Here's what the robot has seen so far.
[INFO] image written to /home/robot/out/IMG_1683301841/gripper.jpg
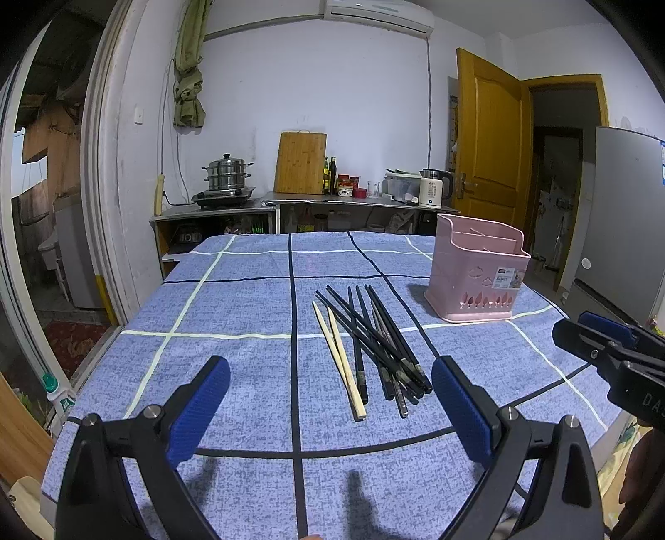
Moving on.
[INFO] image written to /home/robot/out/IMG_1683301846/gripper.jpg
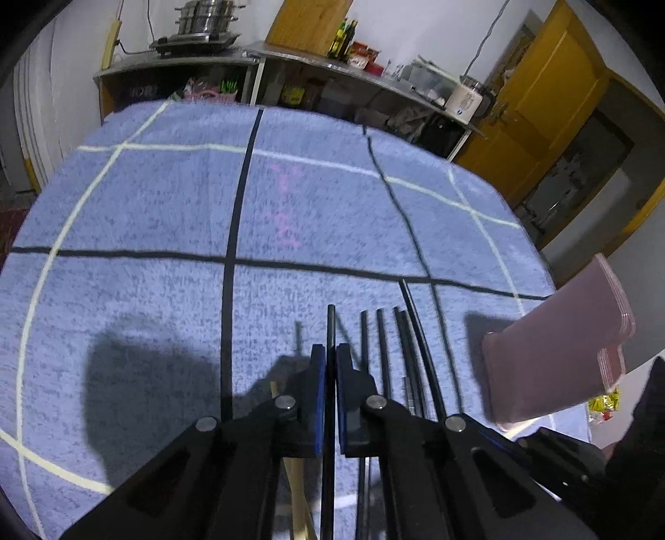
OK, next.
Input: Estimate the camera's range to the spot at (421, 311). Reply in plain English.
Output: 20 centimetres from the camera.
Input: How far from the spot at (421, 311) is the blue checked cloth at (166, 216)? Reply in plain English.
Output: That's roughly 22 centimetres.
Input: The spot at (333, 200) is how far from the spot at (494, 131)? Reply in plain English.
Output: I get 143 centimetres.
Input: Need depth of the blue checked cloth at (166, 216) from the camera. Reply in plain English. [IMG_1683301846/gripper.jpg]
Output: I'd say 17 centimetres.
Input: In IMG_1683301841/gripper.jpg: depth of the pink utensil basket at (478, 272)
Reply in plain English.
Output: Around 31 centimetres.
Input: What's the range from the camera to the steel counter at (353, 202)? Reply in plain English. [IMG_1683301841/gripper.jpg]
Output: Somewhere near 134 centimetres.
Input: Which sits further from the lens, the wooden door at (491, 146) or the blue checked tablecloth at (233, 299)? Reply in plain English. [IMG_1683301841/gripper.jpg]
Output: I'd go with the wooden door.
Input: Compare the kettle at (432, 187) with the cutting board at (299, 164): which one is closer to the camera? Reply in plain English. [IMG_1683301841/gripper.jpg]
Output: the kettle
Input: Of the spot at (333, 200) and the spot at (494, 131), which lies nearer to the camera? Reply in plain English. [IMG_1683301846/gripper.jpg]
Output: Should be the spot at (333, 200).
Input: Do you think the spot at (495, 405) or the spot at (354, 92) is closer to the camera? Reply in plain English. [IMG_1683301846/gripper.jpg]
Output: the spot at (495, 405)
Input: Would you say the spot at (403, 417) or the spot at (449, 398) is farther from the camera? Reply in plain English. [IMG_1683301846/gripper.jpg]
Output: It's the spot at (449, 398).
